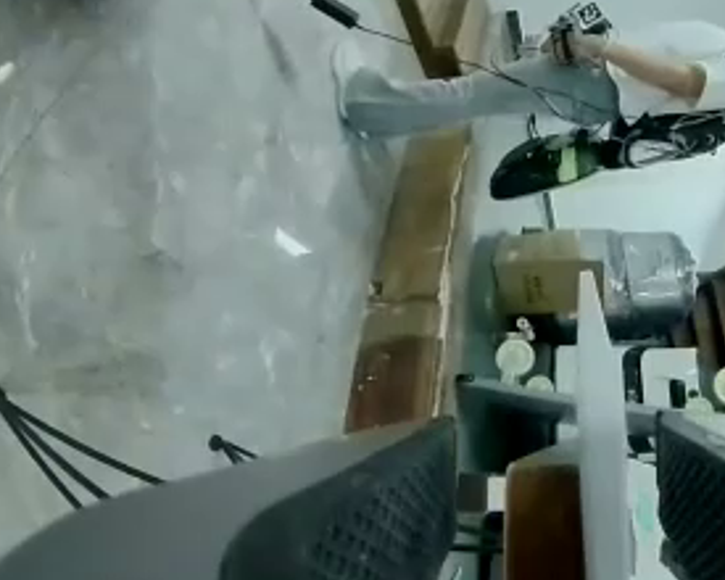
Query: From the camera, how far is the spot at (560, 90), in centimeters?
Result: 86.6 cm
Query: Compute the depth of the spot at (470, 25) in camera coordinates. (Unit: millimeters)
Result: 1763 mm
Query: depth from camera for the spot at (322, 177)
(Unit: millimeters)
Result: 1218 mm
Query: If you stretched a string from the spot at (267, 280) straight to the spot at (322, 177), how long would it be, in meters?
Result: 0.362 m
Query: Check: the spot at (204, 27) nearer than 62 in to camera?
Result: yes
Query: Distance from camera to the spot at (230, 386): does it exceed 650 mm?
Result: yes
